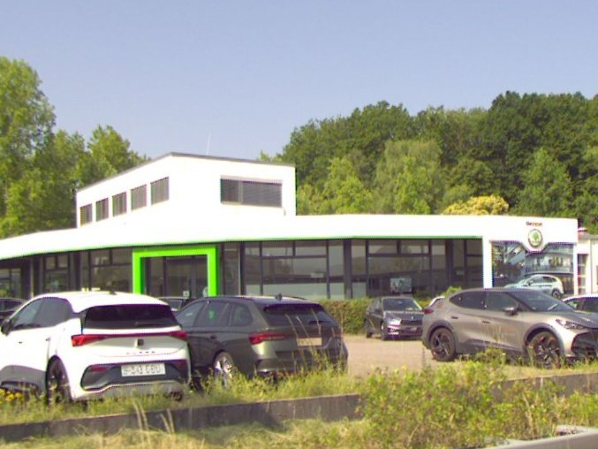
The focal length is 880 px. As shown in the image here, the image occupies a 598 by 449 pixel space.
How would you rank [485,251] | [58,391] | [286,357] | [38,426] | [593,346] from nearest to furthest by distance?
[38,426] → [58,391] → [286,357] → [593,346] → [485,251]

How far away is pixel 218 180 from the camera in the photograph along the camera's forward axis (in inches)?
2205

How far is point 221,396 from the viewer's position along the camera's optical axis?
34.5 feet

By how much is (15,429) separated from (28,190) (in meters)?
62.2

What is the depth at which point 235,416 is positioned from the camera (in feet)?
33.0

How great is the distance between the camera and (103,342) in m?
11.1

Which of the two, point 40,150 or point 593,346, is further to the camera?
point 40,150

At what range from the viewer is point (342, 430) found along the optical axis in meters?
9.93

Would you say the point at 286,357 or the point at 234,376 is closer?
the point at 234,376

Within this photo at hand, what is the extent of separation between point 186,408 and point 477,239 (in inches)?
1411

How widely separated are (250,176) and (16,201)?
19941mm

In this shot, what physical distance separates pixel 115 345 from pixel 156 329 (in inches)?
23.2

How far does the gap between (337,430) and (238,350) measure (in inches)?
124

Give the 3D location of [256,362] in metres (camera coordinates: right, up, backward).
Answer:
(-0.58, -1.85, -12.09)

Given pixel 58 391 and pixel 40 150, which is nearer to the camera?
pixel 58 391

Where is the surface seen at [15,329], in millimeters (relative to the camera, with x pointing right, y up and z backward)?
(-4121, -1484, -12830)

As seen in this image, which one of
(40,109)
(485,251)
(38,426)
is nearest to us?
(38,426)

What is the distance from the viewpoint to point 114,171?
7544 centimetres

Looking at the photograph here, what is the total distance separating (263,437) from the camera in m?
9.32

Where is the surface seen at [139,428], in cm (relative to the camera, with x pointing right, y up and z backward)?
(-170, -209, -927)

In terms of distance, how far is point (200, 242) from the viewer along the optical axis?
44041 mm

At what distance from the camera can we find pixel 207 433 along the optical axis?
9277mm

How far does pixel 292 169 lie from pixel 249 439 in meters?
50.2
